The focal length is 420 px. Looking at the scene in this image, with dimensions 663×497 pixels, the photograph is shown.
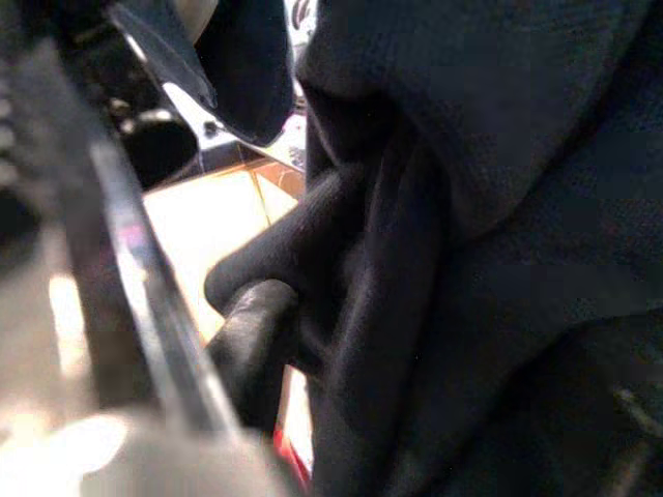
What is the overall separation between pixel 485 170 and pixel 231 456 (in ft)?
0.151

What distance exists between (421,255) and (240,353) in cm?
3.5

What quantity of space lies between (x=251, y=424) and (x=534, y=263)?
5.1 centimetres

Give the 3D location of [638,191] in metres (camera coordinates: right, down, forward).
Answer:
(0.042, -0.007, 0.057)

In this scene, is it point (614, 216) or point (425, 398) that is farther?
point (425, 398)

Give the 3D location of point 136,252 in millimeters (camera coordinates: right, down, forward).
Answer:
(-29, 1, 61)

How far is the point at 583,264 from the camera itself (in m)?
0.062

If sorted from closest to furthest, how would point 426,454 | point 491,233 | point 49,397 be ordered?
1. point 49,397
2. point 491,233
3. point 426,454

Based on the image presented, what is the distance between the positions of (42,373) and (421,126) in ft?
0.171

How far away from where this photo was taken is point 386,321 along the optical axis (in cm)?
7.1

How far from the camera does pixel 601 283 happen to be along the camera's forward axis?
6.2cm

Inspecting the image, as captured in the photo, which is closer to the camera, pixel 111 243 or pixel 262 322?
pixel 111 243

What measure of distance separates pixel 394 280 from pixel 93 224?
0.153 ft

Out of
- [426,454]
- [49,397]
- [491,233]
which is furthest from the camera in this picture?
[426,454]

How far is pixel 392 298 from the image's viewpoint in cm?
7.0

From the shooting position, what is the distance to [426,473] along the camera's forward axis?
0.279 ft

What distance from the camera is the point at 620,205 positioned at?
58mm

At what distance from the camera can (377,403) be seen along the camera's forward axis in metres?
0.080

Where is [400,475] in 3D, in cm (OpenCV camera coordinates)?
(1.4, 4.9, 8.7)

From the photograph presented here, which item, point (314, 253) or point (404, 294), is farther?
point (314, 253)

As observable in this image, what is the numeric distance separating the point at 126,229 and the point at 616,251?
0.238ft

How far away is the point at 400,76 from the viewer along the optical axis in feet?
0.168

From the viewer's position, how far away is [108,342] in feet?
0.163
